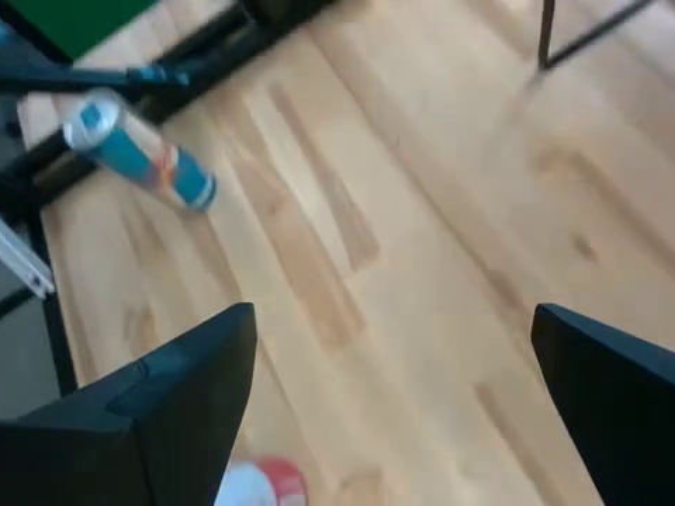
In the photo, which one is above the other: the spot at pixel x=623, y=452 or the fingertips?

The fingertips appear above the spot at pixel x=623, y=452 in the photo.

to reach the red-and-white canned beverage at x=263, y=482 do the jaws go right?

no

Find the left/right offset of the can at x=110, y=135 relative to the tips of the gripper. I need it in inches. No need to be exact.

About 8 in left.

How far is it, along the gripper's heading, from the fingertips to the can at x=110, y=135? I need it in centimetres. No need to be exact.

Approx. 26 cm.

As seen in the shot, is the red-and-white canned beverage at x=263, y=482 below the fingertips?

Yes.

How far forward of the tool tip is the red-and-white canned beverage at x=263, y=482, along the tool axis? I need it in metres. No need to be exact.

0.13 m ahead.

